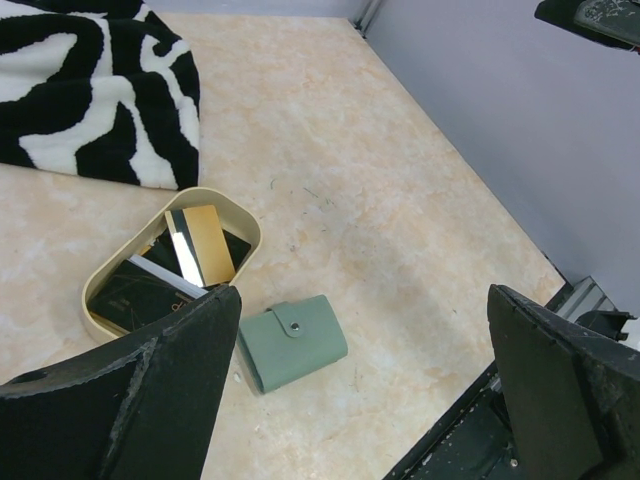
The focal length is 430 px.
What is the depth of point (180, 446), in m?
0.102
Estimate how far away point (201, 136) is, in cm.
56.1
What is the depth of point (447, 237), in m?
0.692
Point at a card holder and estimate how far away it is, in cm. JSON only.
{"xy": [291, 339], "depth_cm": 45.0}
